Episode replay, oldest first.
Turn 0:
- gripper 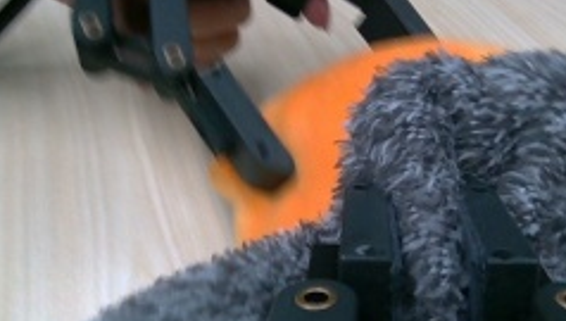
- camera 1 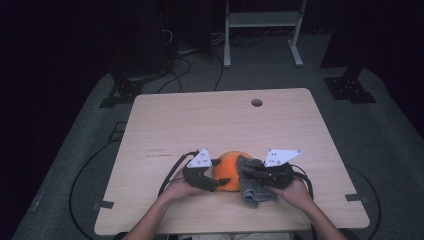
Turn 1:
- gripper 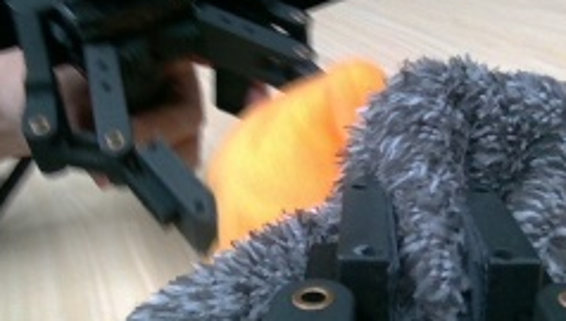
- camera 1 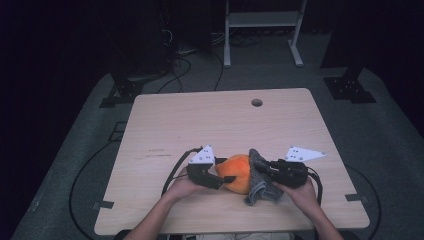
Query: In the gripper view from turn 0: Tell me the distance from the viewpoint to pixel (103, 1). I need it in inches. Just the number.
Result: 6.1
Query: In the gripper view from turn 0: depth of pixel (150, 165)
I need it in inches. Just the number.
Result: 10.2
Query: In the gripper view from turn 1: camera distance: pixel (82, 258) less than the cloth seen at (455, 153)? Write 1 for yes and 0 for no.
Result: 0
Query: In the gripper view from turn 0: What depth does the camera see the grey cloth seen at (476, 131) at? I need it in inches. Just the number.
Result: 3.4
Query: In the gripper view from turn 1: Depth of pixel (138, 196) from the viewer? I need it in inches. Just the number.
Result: 6.8
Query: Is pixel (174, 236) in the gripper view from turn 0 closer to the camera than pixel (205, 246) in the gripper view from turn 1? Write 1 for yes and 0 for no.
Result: 0
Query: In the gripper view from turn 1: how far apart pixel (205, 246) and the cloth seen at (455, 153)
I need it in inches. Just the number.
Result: 3.7
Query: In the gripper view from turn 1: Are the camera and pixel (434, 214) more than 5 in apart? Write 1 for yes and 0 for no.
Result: 0
